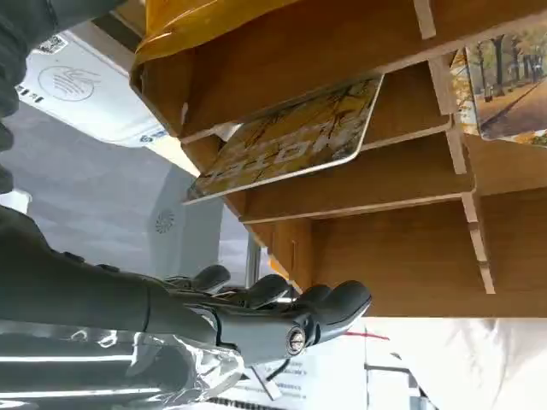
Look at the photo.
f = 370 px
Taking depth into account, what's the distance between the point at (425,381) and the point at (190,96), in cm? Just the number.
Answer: 58.9
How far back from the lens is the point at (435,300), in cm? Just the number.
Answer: 18.6
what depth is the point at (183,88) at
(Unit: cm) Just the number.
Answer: 14.7
